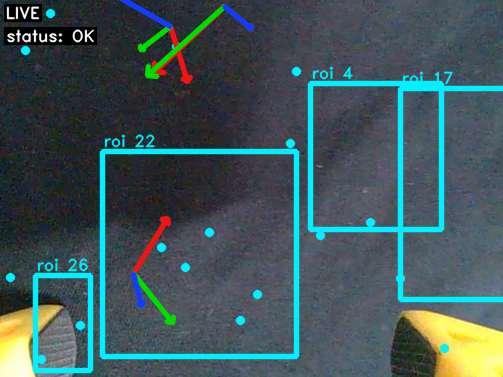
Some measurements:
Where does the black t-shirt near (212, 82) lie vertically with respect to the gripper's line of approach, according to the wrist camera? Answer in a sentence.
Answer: Moving 3.8 cm up aligns it.
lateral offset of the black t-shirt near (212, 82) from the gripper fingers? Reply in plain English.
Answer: 0.5 cm to the left to line up with the black t-shirt near (212, 82).
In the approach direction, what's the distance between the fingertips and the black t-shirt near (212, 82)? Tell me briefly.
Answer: About 4.1 cm along the axis.
